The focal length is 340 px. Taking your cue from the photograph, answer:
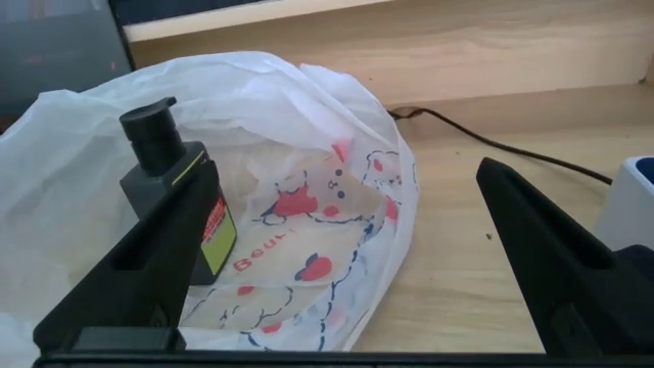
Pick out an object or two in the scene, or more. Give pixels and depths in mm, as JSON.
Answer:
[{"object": "bottle", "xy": [153, 184], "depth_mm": 217}, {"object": "bag", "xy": [337, 133], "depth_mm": 309}]

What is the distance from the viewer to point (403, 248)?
21.4cm

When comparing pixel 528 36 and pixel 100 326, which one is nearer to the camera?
pixel 100 326

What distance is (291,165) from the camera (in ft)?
1.154

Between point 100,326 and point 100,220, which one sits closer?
point 100,326

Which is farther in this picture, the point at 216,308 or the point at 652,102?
the point at 652,102

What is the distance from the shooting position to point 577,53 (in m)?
0.451

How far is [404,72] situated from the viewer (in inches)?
19.64

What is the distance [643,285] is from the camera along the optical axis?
0.070 meters

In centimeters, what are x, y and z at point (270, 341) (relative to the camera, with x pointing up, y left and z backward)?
(-9.2, 3.1, -19.6)

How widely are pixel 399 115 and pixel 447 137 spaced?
0.323 ft

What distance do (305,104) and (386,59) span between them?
9.58 inches

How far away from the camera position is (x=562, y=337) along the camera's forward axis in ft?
0.255

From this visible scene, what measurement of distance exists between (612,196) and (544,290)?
0.191 metres

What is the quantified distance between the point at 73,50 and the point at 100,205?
26.4cm

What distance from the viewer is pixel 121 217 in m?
0.293

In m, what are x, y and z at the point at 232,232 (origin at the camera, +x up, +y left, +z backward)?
(-0.042, 0.081, -0.296)

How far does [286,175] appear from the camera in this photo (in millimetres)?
351
